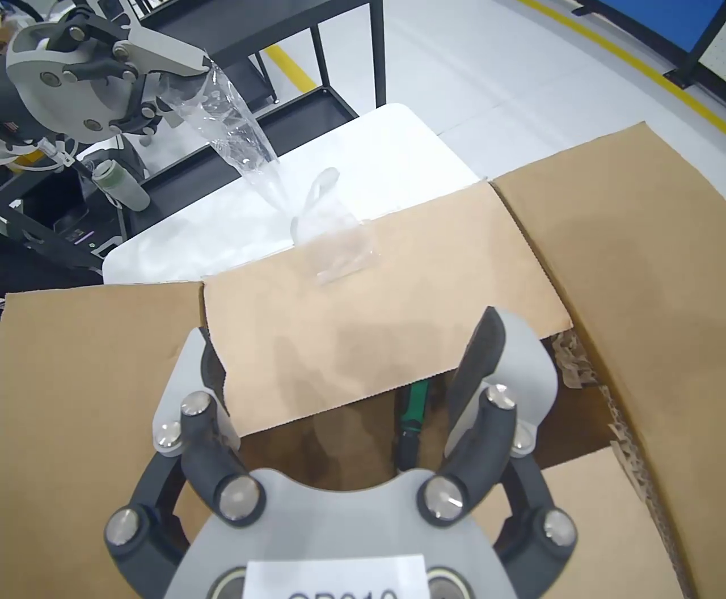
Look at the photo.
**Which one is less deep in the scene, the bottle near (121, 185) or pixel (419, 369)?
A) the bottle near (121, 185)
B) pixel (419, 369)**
B) pixel (419, 369)

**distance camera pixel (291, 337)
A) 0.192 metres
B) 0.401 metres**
A) 0.192 metres

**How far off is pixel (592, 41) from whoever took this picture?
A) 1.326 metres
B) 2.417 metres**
A) 1.326 metres

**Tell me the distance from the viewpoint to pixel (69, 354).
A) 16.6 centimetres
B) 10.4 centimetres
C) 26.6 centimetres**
A) 16.6 centimetres

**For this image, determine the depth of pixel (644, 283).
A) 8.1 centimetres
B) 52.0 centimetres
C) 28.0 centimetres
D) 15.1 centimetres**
D) 15.1 centimetres

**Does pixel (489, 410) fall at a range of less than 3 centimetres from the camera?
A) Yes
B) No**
B) No

